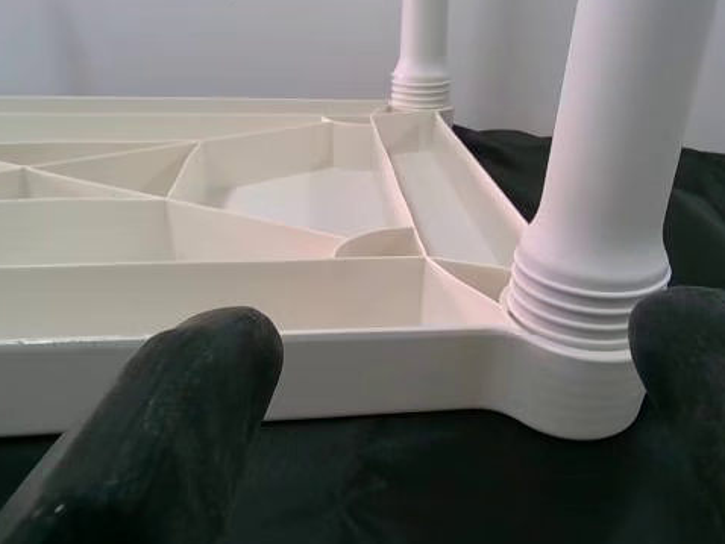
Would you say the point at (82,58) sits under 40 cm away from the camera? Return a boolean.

False

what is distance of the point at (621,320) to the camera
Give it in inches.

Around 6.6 in

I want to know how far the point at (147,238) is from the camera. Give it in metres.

Around 0.272 m

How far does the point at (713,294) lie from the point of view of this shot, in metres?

Around 0.084 m

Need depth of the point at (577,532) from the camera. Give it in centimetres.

Around 15.9 cm

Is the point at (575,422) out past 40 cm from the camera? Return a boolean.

False

